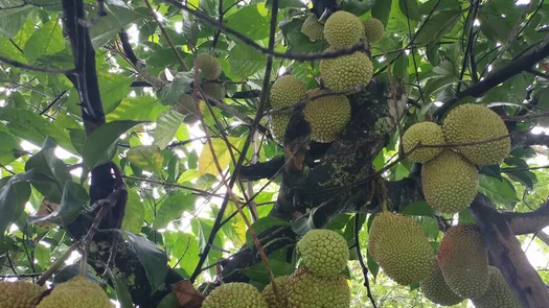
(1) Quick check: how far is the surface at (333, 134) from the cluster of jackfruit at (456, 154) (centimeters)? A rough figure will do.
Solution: They're about 39 cm apart.
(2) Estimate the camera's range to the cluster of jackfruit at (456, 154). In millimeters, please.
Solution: It's 2116 mm away.
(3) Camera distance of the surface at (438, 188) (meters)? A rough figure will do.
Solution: The depth is 2.05 m.
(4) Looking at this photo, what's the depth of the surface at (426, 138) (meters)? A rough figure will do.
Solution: Approximately 2.08 m.
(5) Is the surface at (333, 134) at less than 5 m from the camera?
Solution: yep
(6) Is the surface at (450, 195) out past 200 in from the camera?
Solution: nope
